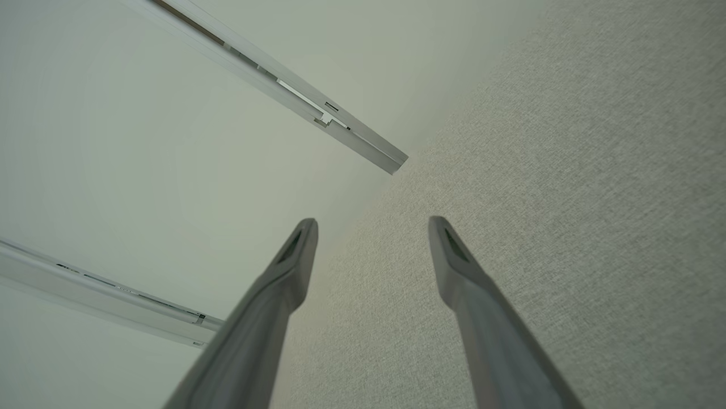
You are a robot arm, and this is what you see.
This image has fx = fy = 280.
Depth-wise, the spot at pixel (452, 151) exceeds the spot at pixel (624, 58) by five inches.
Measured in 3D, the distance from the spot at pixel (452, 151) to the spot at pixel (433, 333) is eight inches.
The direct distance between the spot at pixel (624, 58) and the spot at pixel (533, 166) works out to four inches.
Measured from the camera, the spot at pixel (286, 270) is three inches away.
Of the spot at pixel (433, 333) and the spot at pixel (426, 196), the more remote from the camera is the spot at pixel (426, 196).
